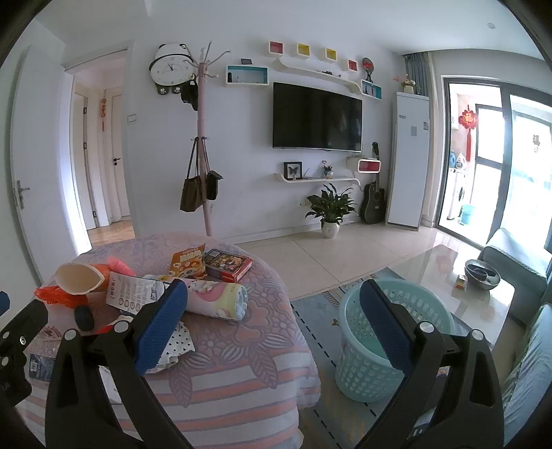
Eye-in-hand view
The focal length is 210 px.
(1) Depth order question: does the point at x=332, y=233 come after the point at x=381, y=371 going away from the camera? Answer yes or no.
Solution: yes
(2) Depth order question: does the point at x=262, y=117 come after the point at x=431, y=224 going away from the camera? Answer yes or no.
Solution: no
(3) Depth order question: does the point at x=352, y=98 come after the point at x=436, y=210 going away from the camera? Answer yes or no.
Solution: no
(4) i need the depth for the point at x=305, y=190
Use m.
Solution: 2.12 meters
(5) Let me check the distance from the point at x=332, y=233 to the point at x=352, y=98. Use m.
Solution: 1.48 meters
